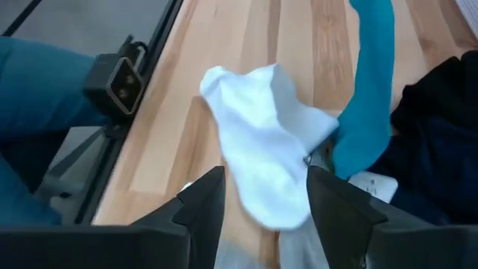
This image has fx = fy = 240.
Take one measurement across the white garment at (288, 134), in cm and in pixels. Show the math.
Actual size: about 10.6 cm
Endpoints: (225, 158), (335, 118)
Size in pixels = sqrt((335 - 225)^2 + (158 - 118)^2) = 117 px
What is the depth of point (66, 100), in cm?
62.4
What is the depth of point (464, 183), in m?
0.165
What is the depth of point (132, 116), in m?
0.253
